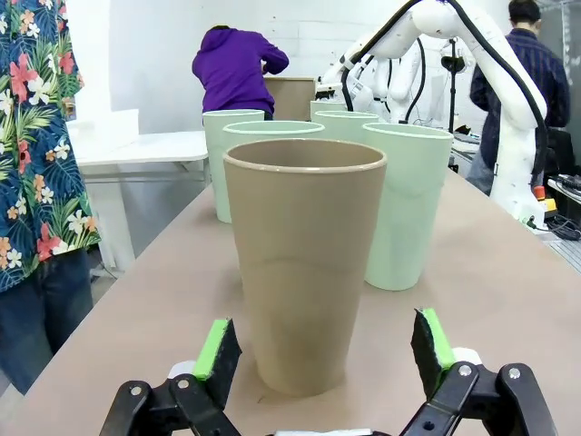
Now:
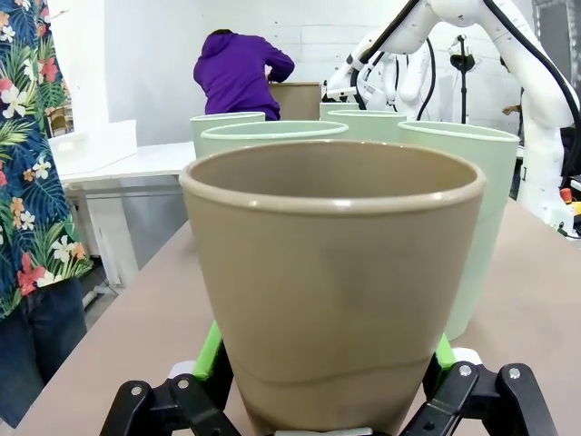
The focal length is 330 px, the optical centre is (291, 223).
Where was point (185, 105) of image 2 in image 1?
[183, 97]
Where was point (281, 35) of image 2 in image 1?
[279, 30]
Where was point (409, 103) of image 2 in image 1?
[399, 101]
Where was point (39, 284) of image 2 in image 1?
[54, 252]
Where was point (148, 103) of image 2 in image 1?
[147, 93]
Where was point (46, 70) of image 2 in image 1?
[64, 63]
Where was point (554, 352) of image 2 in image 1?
[488, 307]
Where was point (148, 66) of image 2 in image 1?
[149, 57]
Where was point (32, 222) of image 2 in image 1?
[51, 197]
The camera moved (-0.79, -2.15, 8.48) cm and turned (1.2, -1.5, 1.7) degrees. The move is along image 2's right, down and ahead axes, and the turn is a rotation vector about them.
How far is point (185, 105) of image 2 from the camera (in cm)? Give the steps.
Match in image 1: (183, 97)
Lens distortion: too large to triangulate
Estimated depth ≈ 244.2 cm
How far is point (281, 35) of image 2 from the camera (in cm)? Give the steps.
Match in image 1: (279, 30)
Lens distortion: too large to triangulate
Estimated depth ≈ 303.4 cm
